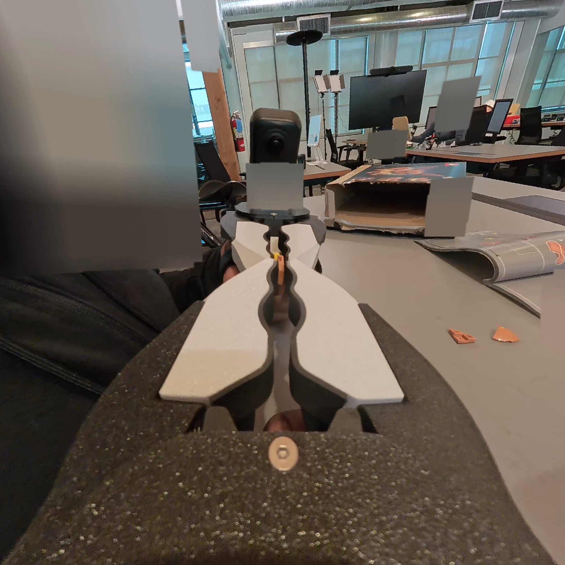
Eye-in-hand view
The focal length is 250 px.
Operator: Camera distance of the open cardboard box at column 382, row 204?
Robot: The open cardboard box at column 382, row 204 sits about 644 millimeters away.
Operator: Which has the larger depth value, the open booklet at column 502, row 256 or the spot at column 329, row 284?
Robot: My answer is the open booklet at column 502, row 256.
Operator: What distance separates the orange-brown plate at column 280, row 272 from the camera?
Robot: The orange-brown plate at column 280, row 272 sits about 126 millimeters away.
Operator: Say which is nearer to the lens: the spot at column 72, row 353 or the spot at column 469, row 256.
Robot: The closer one is the spot at column 72, row 353.
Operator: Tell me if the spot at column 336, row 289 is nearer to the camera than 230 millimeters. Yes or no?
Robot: yes
